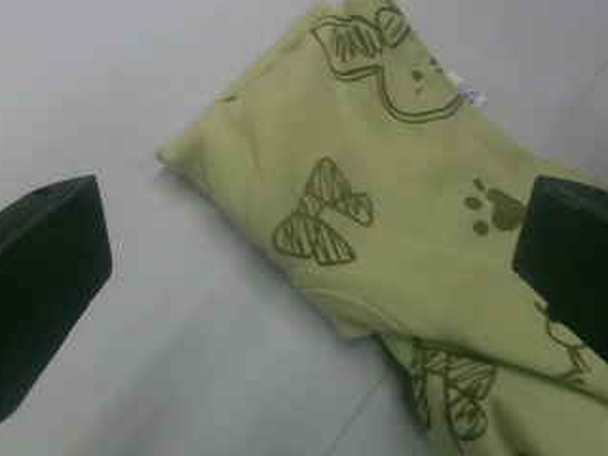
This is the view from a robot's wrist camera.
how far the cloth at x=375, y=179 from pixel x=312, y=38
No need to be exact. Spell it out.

seventy-one millimetres

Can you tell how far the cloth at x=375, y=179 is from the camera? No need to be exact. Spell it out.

one hundred seventy-one millimetres

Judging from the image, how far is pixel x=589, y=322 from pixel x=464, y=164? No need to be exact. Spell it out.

one hundred eighteen millimetres

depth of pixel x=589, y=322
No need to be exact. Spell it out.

seventy-five millimetres

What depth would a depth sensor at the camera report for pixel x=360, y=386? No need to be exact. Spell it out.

one hundred sixty-two millimetres

